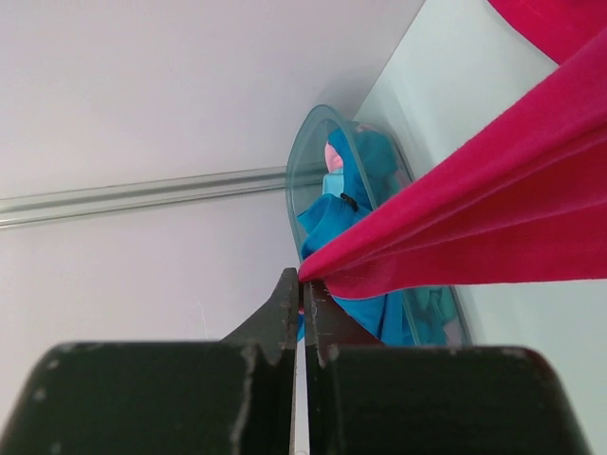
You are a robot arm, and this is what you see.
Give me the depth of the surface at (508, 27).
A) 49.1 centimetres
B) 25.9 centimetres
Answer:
B
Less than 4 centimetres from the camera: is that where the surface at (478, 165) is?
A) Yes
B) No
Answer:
B
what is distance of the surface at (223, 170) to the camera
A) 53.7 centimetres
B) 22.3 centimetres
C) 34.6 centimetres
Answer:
A
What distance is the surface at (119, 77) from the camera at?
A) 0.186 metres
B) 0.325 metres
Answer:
B
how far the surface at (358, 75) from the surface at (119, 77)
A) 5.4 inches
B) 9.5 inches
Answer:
B
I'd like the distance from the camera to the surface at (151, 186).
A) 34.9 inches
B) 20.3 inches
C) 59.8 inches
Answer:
B
